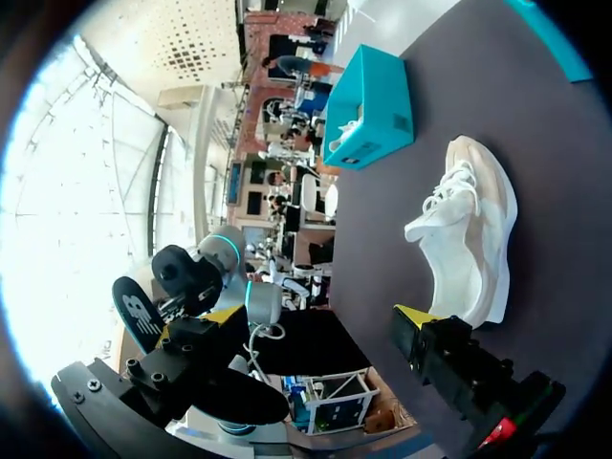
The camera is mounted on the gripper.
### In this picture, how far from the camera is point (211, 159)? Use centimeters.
about 625 cm

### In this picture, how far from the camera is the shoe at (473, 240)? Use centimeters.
about 17 cm

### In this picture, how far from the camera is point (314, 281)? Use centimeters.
about 318 cm

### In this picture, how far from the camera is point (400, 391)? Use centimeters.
about 36 cm

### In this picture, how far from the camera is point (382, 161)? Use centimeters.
about 57 cm

